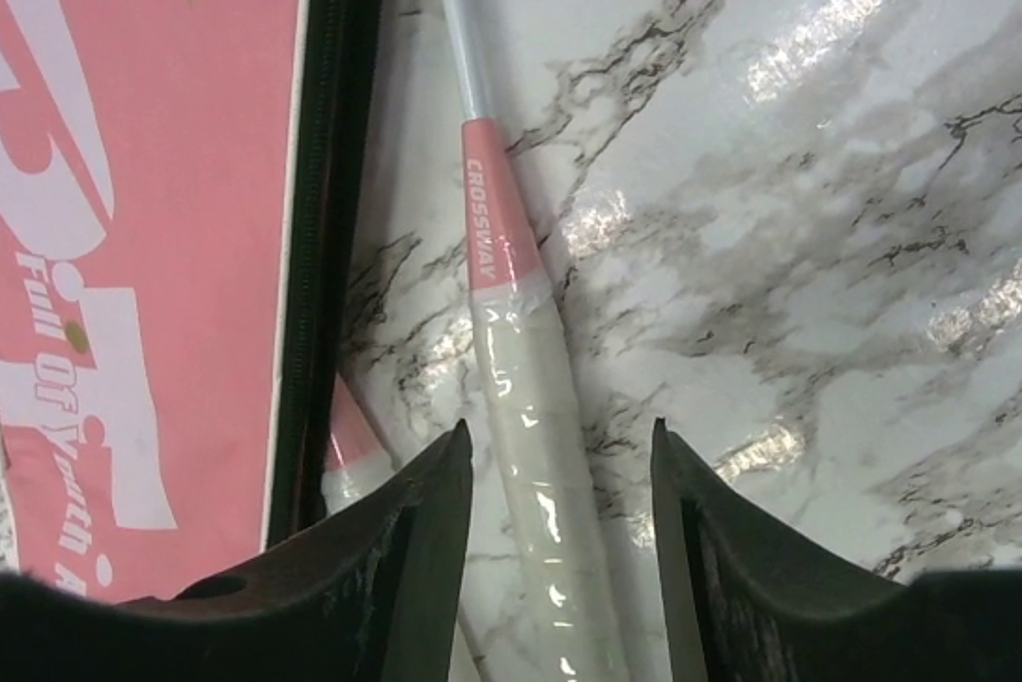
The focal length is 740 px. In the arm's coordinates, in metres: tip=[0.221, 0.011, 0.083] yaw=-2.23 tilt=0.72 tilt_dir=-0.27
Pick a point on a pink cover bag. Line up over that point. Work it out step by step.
Pink cover bag: pixel (180, 49)
Spot straight below the gripper: (645, 367)
Gap right in the image ≈ -0.128 m
Gap up in the image ≈ 0.092 m
Image right, in the arm's axes = (cos(yaw), sin(yaw)) = (cos(-2.23), sin(-2.23)) = (-0.612, -0.790)
Image up, in the arm's axes = (-sin(yaw), cos(yaw)) = (0.790, -0.612)
Move = gap right · image right + gap up · image up = -0.128 · (-0.612, -0.790) + 0.092 · (0.790, -0.612) = (0.151, 0.045) m
New position = tip + move = (0.221, 0.011) + (0.151, 0.045) = (0.372, 0.056) m
Distance to move = √(0.151² + 0.045²) = 0.158 m
Lined up to begin with (within 0.02 m)? 0.158 ≥ 0.02, so no
